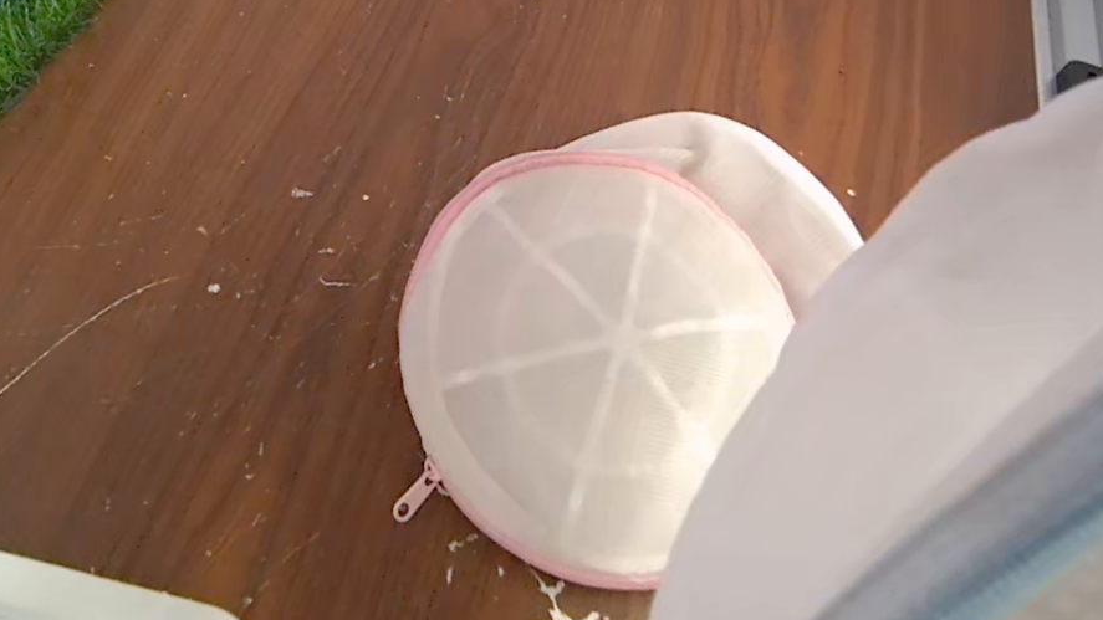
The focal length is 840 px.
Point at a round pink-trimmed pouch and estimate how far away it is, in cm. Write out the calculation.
Location: (587, 352)
Edges: (474, 520), (716, 116)
Size in the image = sqrt((716 - 474)^2 + (520 - 116)^2) = 471 px
True size ≈ 18.1 cm
Distance from the camera = focal length * true size / size in the image = 840 * 18.1 / 471 = 32.3 cm
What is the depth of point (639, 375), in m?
0.307
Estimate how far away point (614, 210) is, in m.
0.332
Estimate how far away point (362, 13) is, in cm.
44.5
